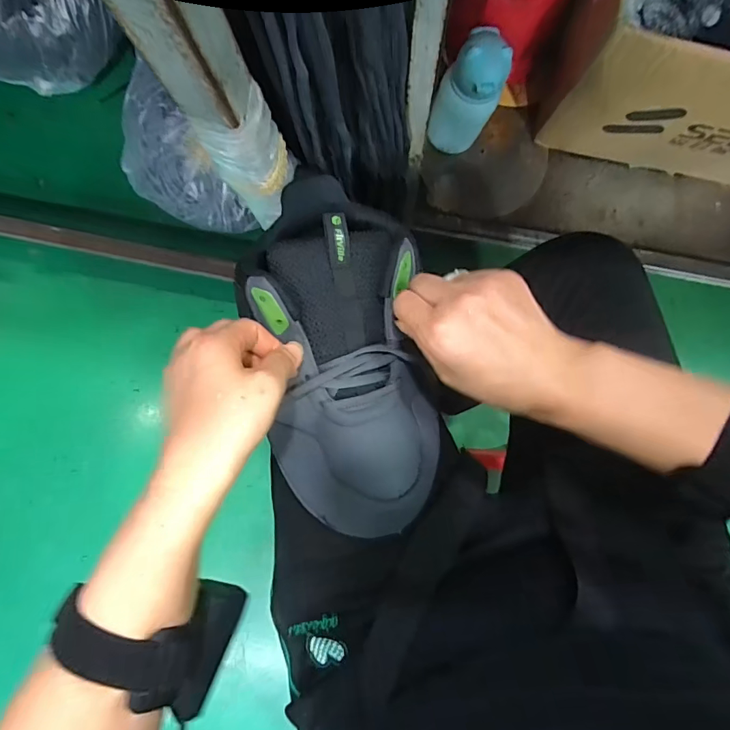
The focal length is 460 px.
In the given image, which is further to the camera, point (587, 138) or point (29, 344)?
point (29, 344)

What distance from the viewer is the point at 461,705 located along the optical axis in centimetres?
22.8

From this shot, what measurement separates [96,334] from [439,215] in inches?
26.02

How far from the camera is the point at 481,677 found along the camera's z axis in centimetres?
24.5

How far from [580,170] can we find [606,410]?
2.002ft

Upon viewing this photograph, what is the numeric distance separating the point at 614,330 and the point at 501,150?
41.0 cm

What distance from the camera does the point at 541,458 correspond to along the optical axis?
0.391 m

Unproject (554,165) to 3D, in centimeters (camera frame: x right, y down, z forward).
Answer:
(29.6, -31.2, 71.3)

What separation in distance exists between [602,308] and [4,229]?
0.913 meters

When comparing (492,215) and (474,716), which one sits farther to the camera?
(492,215)

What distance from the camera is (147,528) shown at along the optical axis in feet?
0.734

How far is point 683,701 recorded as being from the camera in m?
0.189

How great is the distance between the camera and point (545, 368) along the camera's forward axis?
0.264m

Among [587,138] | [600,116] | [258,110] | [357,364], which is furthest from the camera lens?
[587,138]

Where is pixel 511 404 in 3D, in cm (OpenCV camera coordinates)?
(8.8, 2.4, 27.4)

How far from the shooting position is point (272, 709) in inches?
14.49

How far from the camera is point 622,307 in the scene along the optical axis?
1.430ft

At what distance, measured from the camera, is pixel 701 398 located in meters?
0.243

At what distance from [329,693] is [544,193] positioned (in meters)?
0.715

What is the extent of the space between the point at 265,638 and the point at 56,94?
1.009 meters

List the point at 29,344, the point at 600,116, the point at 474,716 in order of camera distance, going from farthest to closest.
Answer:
the point at 29,344, the point at 600,116, the point at 474,716

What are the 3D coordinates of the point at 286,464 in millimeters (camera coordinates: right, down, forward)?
(-61, 77, 355)

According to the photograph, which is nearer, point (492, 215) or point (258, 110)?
point (258, 110)
